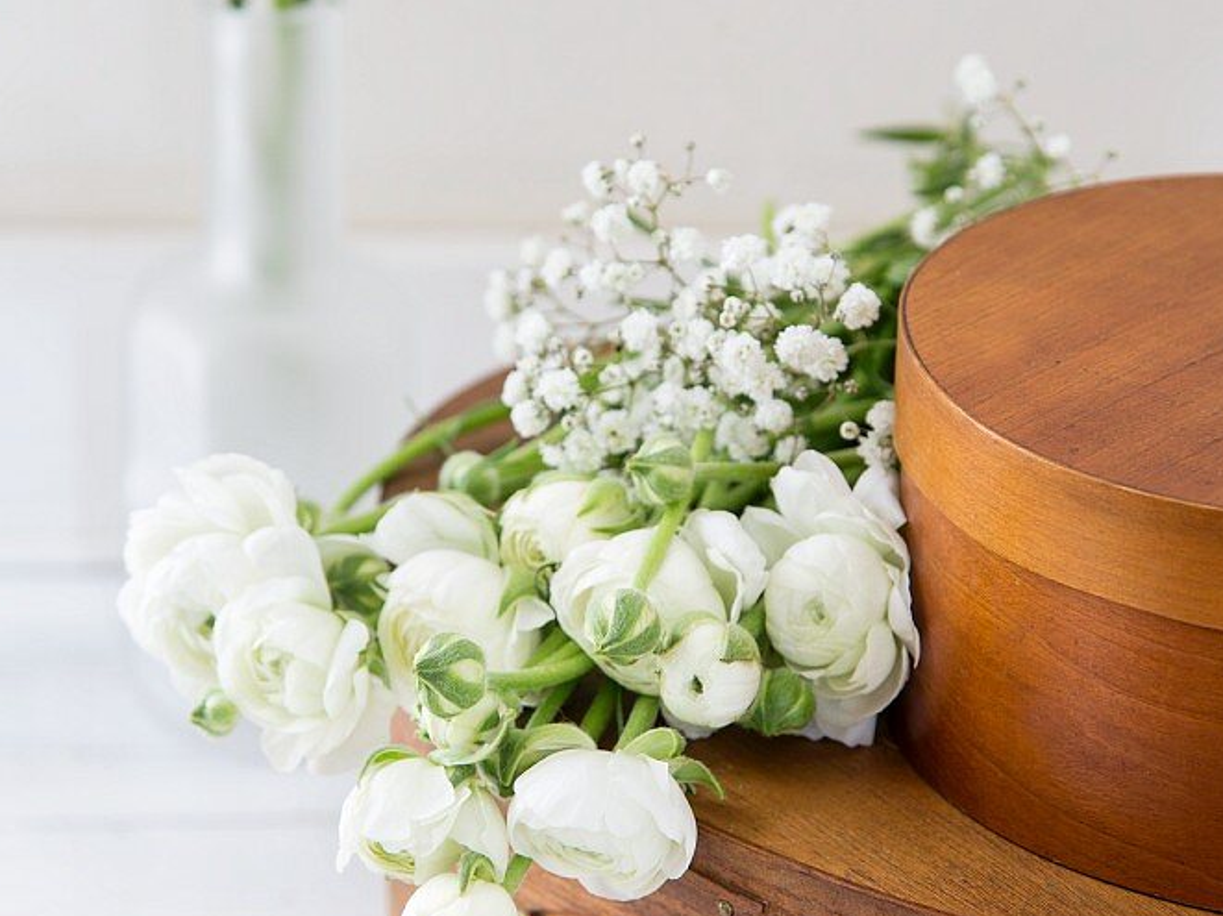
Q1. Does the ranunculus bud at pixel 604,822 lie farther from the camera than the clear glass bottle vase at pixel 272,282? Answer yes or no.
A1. No.

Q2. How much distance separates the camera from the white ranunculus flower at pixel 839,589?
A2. 699 millimetres.

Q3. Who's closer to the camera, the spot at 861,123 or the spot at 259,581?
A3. The spot at 259,581.

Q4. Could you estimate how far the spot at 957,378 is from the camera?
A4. 696 millimetres.

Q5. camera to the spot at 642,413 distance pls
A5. 758 millimetres.

